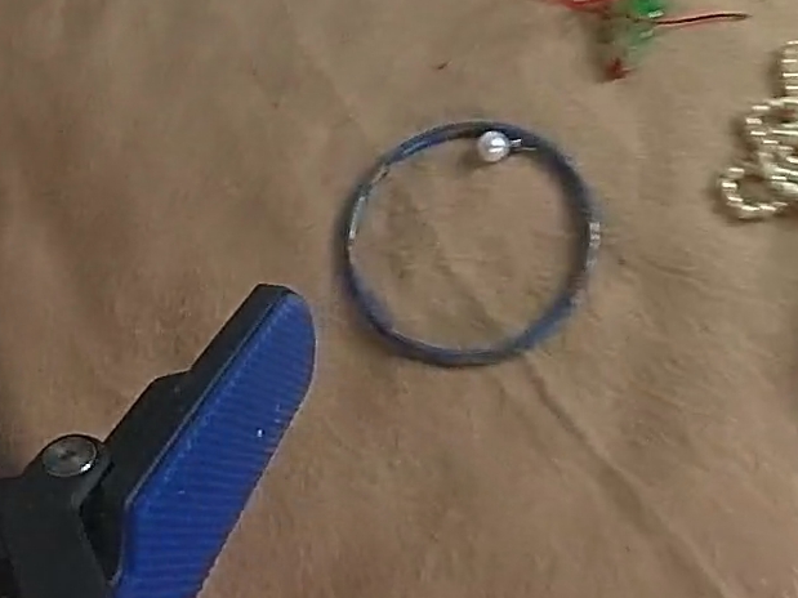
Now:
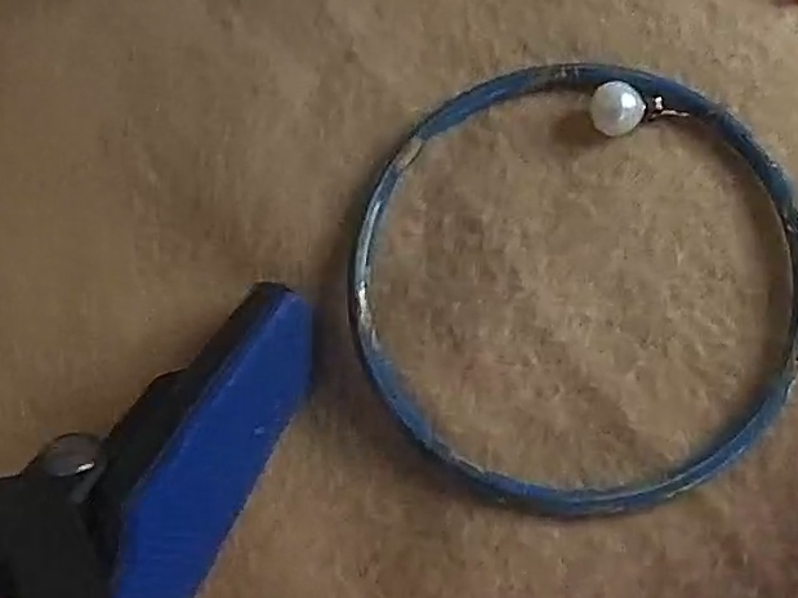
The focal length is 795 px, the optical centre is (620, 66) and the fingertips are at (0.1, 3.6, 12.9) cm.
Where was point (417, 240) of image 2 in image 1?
[382, 219]
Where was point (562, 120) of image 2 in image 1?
[465, 153]
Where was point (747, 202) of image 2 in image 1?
[564, 197]
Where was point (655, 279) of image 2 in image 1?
[510, 239]
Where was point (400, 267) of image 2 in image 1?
[372, 233]
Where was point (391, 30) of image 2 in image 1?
[371, 104]
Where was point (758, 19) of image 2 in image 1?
[584, 90]
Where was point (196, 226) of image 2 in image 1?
[262, 218]
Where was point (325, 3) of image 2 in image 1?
[333, 89]
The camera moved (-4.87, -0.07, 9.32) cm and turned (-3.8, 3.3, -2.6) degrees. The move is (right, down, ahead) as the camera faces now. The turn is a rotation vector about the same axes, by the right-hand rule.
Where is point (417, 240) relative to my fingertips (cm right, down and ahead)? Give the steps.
Same point in image 1: (382, 219)
Lens distortion: too large to triangulate
Depth ≈ 11.5 cm
Right of the camera ≈ -3.1 cm
Down from the camera ≈ 2.6 cm
Offset = (right, down, depth) - fingertips = (-3.1, 2.6, 11.5) - (0.1, 3.6, 12.9) = (-3.2, -1.0, -1.4) cm
Between the fingers? maybe
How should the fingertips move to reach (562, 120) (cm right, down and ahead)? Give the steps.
Same point in image 1: (465, 153)
Lens distortion: small
Corrected for the turn = (465, 153) rotated by (3.8, -3.3, 2.6) degrees = (415, 93)
Parallax in x = 415 - 562 = -147 px
Pixels from centre = 415 - 620 = -205 px
Depth = (focal length * move right - pixels from centre * move ahead) / parallax = (795 * (-4.87) - (-205) * 9.32) / (-147) = (-3871.65 - (-1910.6)) / (-147) = -1961.05 / (-147) = 13.3 cm
Right of the camera = (x - centre x) * depth / focal length = (562 - 620) * 13.3 / 795 = -1.0 cm
Down from the camera = (y - centre y) * depth / focal length = (120 - 66) * 13.3 / 795 = 0.9 cm
Offset = (right, down, depth) - fingertips = (-1.0, 0.9, 13.3) - (0.1, 3.6, 12.9) = (-1.1, -2.7, 0.4) cm
Between the fingers? no
